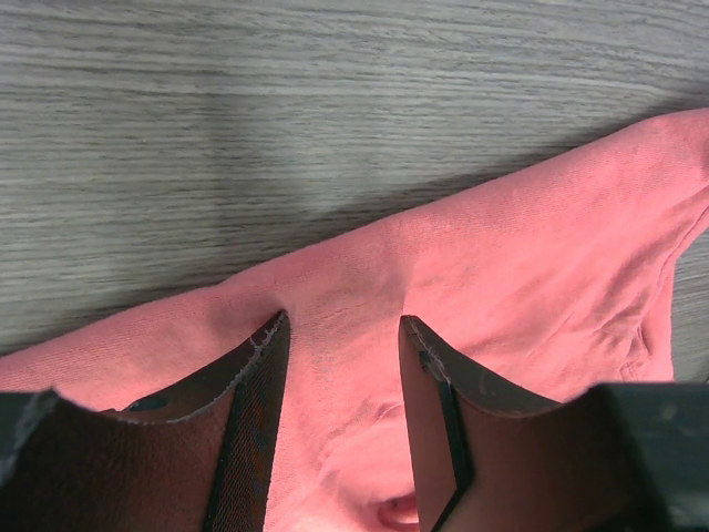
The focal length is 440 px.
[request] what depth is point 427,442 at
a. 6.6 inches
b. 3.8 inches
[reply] b. 3.8 inches
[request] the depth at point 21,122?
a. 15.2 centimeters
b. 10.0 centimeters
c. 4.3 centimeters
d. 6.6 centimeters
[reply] b. 10.0 centimeters
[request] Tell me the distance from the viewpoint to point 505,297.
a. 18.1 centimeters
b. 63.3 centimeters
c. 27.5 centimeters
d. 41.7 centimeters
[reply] a. 18.1 centimeters
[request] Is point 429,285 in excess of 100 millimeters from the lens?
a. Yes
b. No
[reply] a. Yes
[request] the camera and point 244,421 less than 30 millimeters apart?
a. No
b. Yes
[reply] a. No
